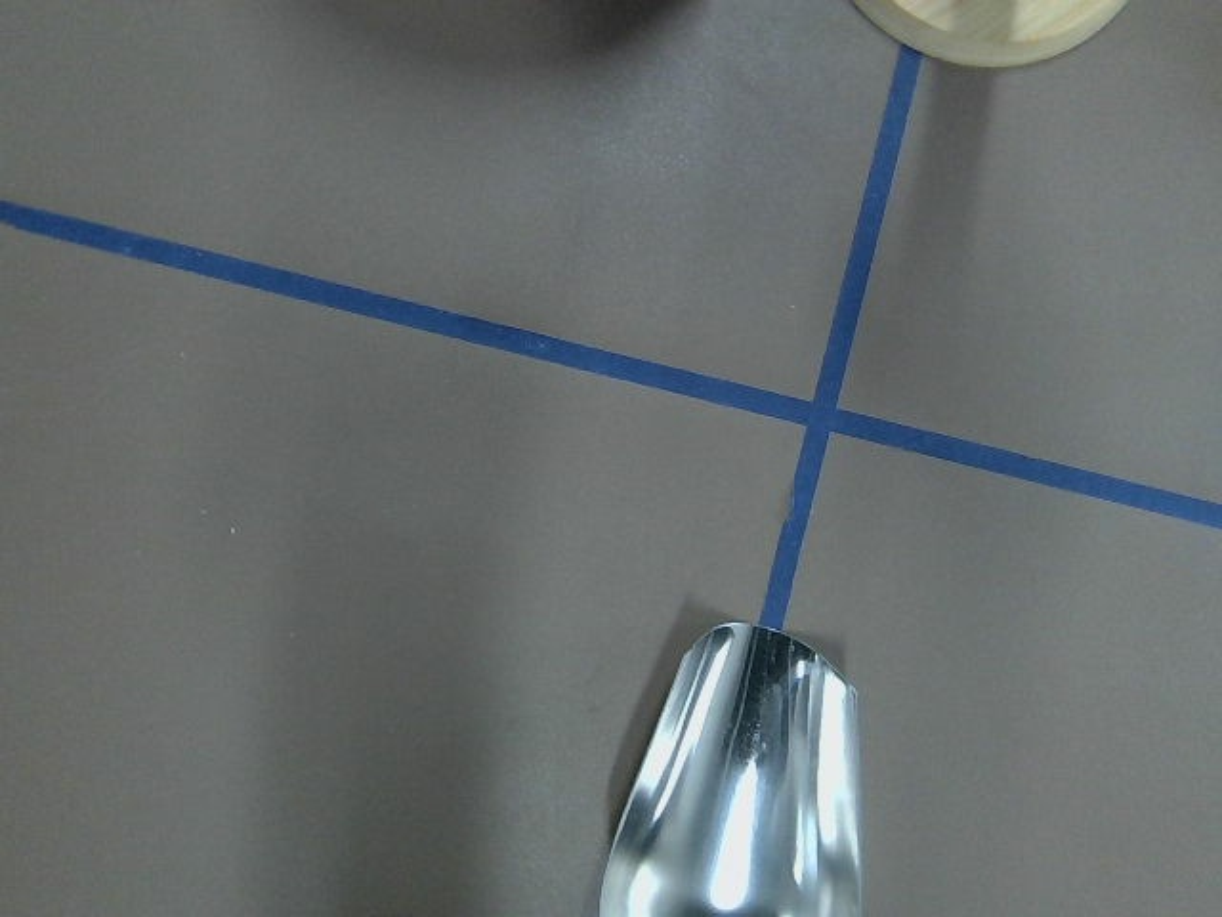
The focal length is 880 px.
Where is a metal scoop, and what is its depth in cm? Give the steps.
Location: (739, 820)
Opposite edges: (640, 769), (858, 769)
Apparent size = 858 - 640 = 218 px
True size ~ 8.6 cm
Depth = focal length * true size / apparent size = 880 * 8.6 / 218 = 34.7 cm
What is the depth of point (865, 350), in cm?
36.4
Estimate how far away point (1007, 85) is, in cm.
36.9
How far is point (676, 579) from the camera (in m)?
0.359
